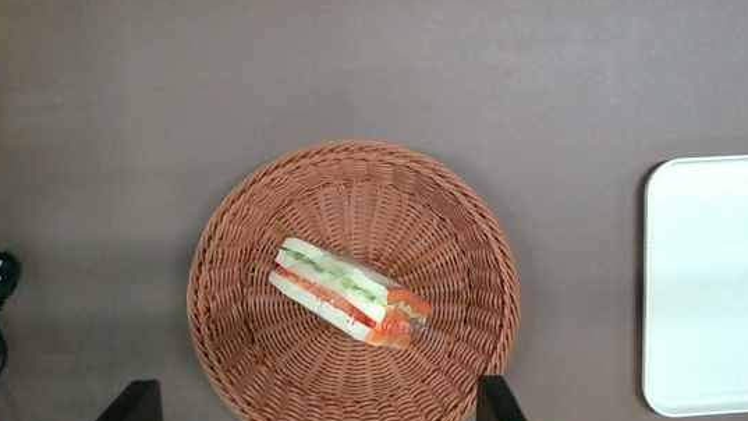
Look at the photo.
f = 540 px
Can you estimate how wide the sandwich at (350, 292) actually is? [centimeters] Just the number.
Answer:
5.1
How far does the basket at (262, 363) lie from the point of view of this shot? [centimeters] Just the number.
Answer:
52.1
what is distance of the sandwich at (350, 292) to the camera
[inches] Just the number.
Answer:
16.7
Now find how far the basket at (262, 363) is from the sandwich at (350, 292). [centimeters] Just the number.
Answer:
15.7
